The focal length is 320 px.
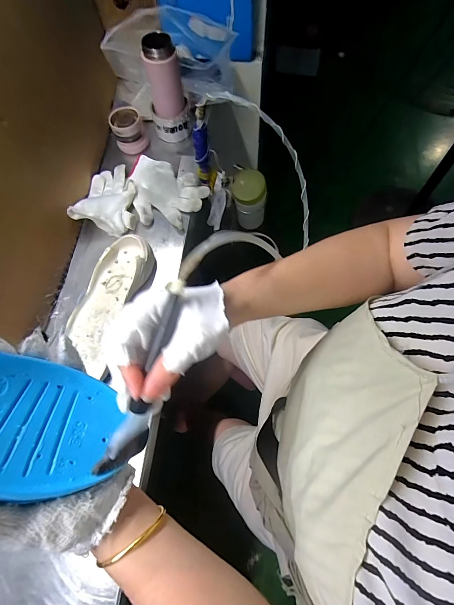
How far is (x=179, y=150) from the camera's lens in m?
0.73

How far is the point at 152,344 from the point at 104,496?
0.12 metres

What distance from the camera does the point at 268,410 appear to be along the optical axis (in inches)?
23.31

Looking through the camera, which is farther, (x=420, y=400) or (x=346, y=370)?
(x=346, y=370)

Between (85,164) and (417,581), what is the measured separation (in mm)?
739

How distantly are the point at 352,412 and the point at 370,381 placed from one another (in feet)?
0.09

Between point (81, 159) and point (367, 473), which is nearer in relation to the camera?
point (367, 473)

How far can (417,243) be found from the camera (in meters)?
0.28

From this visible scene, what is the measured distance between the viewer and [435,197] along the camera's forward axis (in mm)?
1217

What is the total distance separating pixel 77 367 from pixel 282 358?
406mm

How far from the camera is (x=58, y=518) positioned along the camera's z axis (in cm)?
22.5

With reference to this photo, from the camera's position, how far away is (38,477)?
22.8 cm

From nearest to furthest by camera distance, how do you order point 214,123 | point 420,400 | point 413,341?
point 420,400, point 413,341, point 214,123

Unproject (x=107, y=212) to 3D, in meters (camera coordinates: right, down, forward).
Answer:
(-0.228, -0.171, 0.608)

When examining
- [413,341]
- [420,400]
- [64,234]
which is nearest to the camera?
[420,400]

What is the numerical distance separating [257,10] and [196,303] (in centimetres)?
83.8

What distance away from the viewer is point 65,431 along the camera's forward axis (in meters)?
0.26

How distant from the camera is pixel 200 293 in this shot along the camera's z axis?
10.39 inches

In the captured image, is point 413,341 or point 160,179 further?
point 160,179

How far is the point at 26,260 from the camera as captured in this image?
51.5 centimetres

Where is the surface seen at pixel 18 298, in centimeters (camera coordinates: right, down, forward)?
(-31.9, -0.6, 48.9)

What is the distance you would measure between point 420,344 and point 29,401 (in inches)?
11.42

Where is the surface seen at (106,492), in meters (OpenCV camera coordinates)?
(-0.095, 0.149, 0.251)
